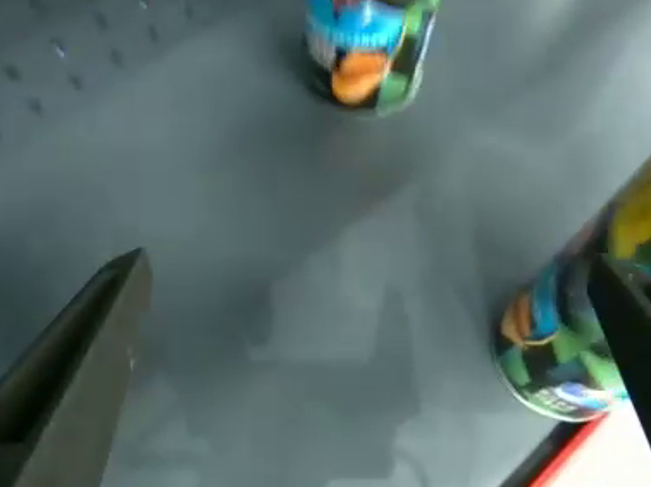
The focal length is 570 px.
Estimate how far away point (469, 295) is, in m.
0.276
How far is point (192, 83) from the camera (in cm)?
31.3
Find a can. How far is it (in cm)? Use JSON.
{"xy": [372, 12], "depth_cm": 24.3}
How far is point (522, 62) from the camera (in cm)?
32.3
